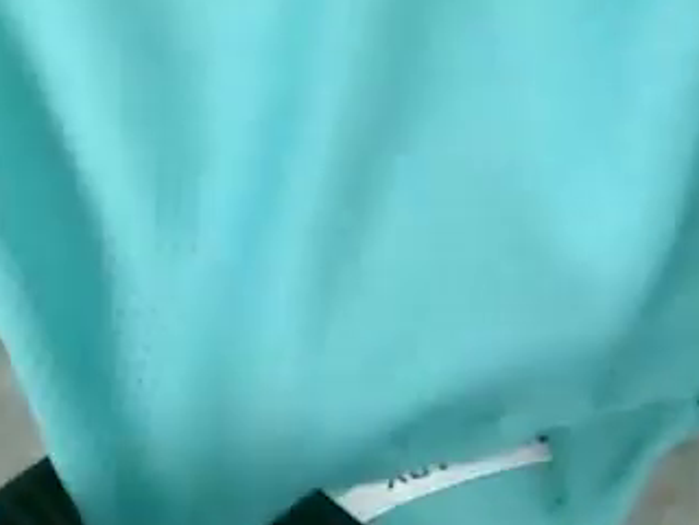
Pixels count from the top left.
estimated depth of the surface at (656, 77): 11.2 cm.
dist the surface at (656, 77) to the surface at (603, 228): 1.8 cm.
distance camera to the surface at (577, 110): 11.4 cm.
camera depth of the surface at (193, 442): 12.4 cm.
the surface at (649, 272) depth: 12.1 cm.
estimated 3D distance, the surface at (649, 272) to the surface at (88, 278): 6.8 cm.
